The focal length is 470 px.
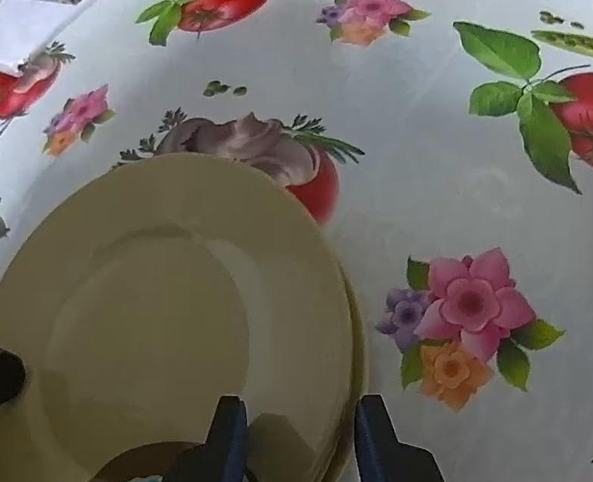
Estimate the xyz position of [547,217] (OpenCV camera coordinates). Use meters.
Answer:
(0.094, -0.011, 0.157)

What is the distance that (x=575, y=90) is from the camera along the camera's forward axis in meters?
0.182

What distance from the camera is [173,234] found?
0.509 feet

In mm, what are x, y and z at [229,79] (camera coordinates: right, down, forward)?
(-35, -86, 237)

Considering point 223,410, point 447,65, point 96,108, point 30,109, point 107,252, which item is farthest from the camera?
point 30,109

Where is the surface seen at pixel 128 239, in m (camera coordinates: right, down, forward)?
(-0.060, -0.001, 0.160)

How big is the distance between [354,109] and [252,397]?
13.5 centimetres

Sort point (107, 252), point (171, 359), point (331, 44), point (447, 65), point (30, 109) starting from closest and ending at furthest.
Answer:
point (171, 359) → point (107, 252) → point (447, 65) → point (331, 44) → point (30, 109)

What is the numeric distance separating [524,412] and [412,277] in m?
0.060

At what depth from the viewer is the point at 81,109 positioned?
266 mm

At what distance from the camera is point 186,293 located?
0.147 m

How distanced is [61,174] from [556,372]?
25.6cm

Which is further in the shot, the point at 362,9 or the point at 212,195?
the point at 362,9

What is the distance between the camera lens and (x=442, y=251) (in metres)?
0.162

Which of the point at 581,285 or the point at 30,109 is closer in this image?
the point at 581,285

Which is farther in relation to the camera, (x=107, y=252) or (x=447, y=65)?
(x=447, y=65)

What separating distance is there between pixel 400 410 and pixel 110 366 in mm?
97

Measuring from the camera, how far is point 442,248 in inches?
6.40

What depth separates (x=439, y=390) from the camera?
0.457 feet

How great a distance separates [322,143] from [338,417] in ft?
0.403

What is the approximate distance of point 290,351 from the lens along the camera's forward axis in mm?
126

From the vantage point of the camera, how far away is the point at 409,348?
14.9 cm

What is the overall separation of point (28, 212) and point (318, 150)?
166 mm
